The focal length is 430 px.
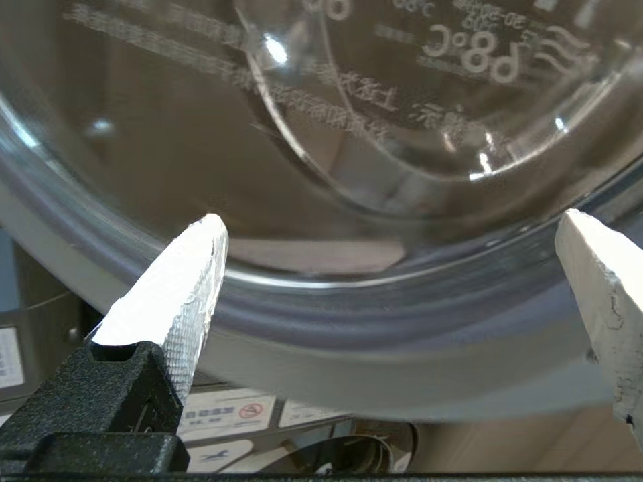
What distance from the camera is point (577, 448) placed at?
1.192 m

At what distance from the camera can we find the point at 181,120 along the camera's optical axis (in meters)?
0.389

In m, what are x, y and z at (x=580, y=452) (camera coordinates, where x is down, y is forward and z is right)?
(0.608, 1.189, 0.741)

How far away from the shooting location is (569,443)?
1206 mm

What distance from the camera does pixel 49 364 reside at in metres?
0.522

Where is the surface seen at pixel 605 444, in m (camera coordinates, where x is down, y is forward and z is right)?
(0.551, 1.115, 0.768)

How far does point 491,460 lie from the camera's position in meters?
1.195

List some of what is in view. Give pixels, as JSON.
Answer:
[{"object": "open dryer door", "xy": [303, 315]}]

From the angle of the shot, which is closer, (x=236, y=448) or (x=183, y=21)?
(x=183, y=21)

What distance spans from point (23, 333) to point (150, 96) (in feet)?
0.952

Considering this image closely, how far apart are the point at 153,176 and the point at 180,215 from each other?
0.145ft

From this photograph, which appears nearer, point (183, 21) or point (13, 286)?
point (183, 21)

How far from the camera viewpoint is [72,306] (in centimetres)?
50.7

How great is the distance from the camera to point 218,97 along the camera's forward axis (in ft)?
1.240

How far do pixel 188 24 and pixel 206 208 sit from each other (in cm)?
15.8

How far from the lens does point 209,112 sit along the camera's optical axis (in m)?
0.384

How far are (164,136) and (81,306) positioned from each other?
0.248m

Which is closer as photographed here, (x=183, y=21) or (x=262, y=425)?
(x=183, y=21)
